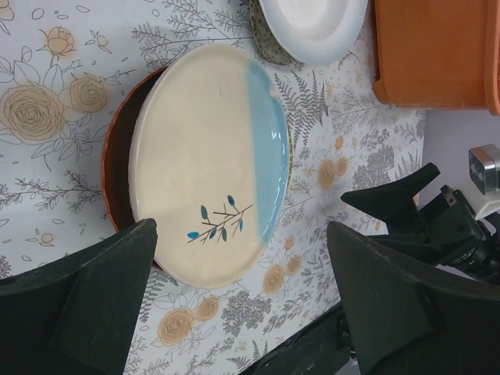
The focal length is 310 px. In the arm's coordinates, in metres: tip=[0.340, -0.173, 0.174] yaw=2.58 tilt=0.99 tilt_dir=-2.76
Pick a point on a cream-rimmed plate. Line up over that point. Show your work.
Cream-rimmed plate: at (208, 163)
Where the gripper would land: (158, 203)
Error right in the picture: about 0.051 m
Error up in the picture: about 0.025 m
Picture right, in the arm's axes = (cos(yaw), sin(yaw)) = (cos(2.58), sin(2.58)) = (-0.846, 0.533)
Picture up, in the arm's axes = (-sin(yaw), cos(yaw)) = (-0.533, -0.846)
Move = error right * picture right + error up * picture up = 0.051 * (-0.846, 0.533) + 0.025 * (-0.533, -0.846) = (-0.056, 0.006) m
Target = tip + move = (0.340, -0.173) + (-0.056, 0.006) = (0.284, -0.167) m
Length of the move = sqrt((-0.056)^2 + 0.006^2) = 0.056 m
Lined up already (within 0.02 m)? 0.056 >= 0.02, so no
